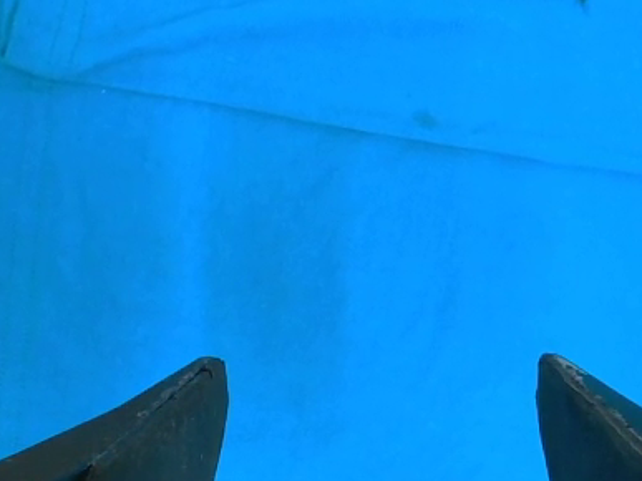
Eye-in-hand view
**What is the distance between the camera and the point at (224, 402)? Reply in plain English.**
In camera coordinates, the point at (224, 402) has a depth of 14.7 cm.

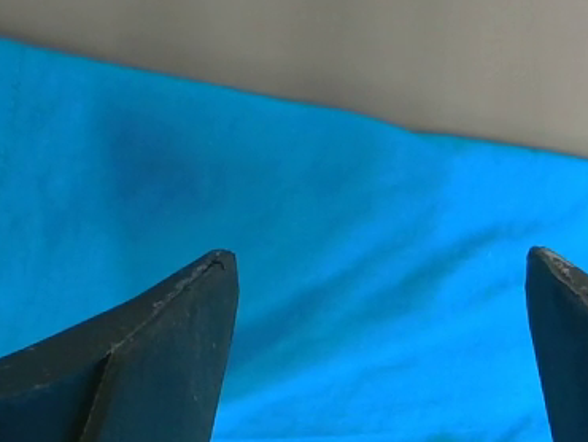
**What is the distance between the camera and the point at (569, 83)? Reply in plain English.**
In camera coordinates, the point at (569, 83) has a depth of 21.6 cm.

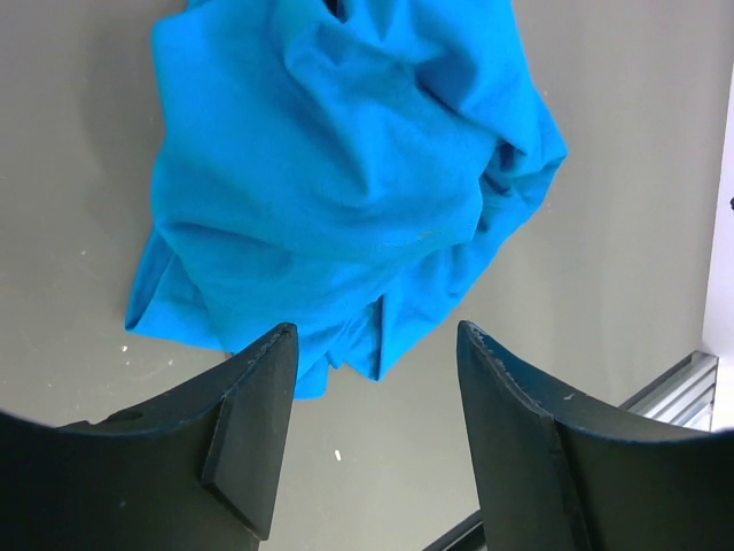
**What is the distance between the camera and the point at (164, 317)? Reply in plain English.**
In camera coordinates, the point at (164, 317) has a depth of 19.8 cm.

